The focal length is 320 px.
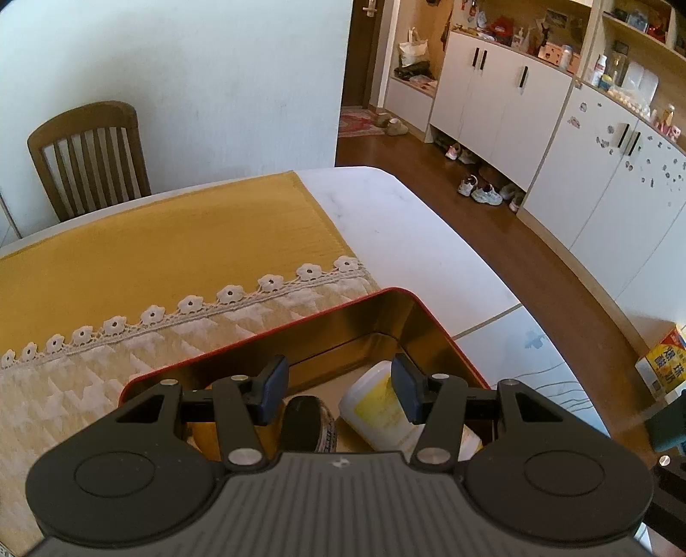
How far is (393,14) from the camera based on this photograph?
6.201ft

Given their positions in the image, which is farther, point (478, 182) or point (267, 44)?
point (478, 182)

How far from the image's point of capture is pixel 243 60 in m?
0.760

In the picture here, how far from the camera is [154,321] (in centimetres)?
22.5

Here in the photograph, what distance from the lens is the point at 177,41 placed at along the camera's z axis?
618 millimetres

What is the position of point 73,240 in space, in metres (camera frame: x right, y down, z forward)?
(-0.305, -0.052, 0.269)

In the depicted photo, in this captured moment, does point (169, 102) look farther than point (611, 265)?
No

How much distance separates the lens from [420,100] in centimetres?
217.2

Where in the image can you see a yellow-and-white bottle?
(377, 411)

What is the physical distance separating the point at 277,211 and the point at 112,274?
18.3 centimetres

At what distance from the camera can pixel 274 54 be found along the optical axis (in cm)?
78.6

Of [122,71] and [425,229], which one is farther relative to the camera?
[122,71]

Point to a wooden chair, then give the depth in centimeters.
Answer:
(89,158), 68.4 centimeters

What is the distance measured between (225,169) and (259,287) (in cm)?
92.4

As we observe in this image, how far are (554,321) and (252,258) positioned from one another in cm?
145.8

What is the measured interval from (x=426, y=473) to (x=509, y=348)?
0.236 metres

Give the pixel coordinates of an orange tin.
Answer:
[398, 295]

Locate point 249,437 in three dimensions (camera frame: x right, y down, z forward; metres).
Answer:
(-0.021, 0.036, 0.067)

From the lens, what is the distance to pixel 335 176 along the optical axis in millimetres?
390

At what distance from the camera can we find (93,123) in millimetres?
587

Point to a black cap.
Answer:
(299,421)
